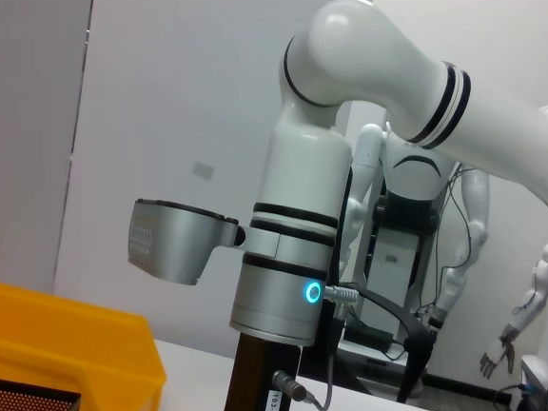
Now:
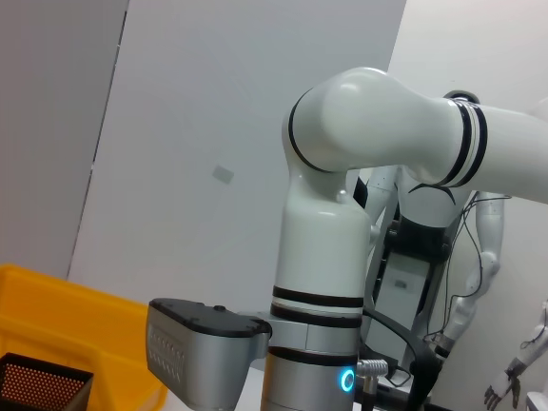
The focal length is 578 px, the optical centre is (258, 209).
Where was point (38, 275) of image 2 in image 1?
[20, 291]
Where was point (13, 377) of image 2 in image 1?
[0, 402]
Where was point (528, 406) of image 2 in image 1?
[523, 370]
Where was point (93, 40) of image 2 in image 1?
[60, 43]
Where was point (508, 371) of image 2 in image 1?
[502, 337]
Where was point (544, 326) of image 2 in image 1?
[535, 291]
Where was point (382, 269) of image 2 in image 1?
[373, 245]
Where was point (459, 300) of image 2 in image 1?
[450, 271]
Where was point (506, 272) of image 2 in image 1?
[494, 244]
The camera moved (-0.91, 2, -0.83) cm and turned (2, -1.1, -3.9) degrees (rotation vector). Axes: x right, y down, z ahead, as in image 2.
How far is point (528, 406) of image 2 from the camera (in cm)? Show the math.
In image 1: (523, 370)
Lens distortion: small
Without the rotation = (523, 370) rotated by (-2, 1.1, 3.9) degrees = (527, 412)
Shift in y = 412 − 406 = 6 px, too small to triangulate
Estimated depth ≈ 253.1 cm
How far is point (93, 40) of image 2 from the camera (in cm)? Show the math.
In image 1: (60, 43)
Lens distortion: small
Without the rotation = (60, 43) rotated by (-2, 1.1, 3.9) degrees = (85, 53)
Shift in y = 53 − 40 = 13 px
Pixels from centre = 53 − 209 = -156 px
Depth = (focal length × move down − pixels from centre × move ahead) ÷ shift = (578 × 2 − (-156) × (-0.83)) ÷ 13 = (1156 − 129.48) ÷ 13 = 1026.52 ÷ 13 = 79.0 cm
